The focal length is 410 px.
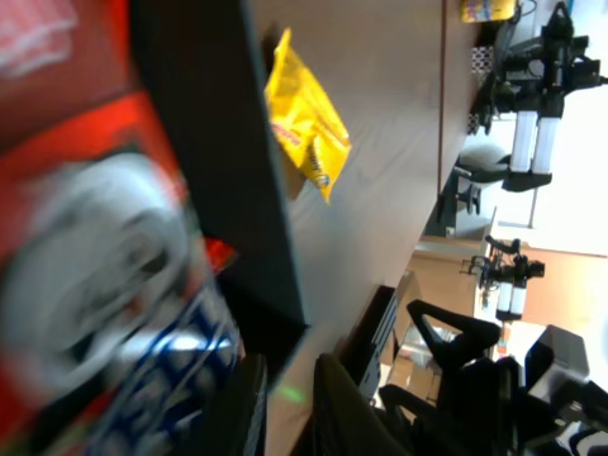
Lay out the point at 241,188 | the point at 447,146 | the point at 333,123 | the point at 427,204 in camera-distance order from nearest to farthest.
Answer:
the point at 241,188 < the point at 333,123 < the point at 427,204 < the point at 447,146

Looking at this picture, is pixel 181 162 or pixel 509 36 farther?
pixel 509 36

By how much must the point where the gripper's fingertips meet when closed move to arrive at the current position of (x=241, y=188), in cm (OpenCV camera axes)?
(-1.9, -4.9, 6.2)

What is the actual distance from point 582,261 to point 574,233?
14.02 inches

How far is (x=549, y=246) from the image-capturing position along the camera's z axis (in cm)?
346.5

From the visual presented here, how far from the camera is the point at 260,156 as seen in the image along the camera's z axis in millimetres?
145

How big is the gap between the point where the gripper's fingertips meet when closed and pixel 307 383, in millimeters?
330

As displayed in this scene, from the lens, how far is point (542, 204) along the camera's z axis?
345.7 centimetres

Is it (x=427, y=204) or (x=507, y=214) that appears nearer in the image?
(x=427, y=204)

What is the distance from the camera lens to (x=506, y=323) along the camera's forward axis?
2.200m

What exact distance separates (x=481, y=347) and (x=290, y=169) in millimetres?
224

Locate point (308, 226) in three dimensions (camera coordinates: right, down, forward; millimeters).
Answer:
(3, -2, 358)

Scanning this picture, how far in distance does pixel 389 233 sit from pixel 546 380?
0.323m

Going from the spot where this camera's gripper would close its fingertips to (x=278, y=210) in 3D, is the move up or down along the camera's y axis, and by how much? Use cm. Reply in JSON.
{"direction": "up", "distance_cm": 4.0}

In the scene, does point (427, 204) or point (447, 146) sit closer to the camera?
point (427, 204)

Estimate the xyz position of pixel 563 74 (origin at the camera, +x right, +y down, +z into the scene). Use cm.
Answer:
(69.8, -41.6, 113.2)

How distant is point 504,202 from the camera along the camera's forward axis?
11.661 feet

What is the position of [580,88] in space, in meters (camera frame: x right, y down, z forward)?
(0.748, -0.379, 1.137)

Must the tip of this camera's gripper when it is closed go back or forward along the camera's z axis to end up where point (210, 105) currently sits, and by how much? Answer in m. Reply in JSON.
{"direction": "forward", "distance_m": 0.048}

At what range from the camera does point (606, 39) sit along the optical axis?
8.812ft

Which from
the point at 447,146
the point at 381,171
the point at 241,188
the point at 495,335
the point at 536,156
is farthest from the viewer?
the point at 536,156

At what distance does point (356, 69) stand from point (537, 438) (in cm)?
34.0

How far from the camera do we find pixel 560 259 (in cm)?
321.0

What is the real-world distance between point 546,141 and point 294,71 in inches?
46.76

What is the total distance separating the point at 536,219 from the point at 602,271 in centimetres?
61.5

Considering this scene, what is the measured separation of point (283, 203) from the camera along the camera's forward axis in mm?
154

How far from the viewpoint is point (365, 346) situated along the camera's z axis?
1.651ft
